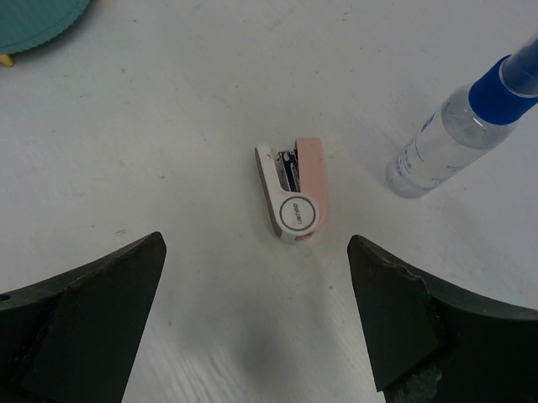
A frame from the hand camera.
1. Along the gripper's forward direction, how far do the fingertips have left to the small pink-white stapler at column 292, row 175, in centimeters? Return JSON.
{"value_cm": 6.1}
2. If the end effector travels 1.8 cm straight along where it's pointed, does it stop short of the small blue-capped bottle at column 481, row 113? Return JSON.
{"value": true}
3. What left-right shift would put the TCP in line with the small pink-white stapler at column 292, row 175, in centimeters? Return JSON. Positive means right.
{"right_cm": 2.0}
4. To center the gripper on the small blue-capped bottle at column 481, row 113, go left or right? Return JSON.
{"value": "right"}
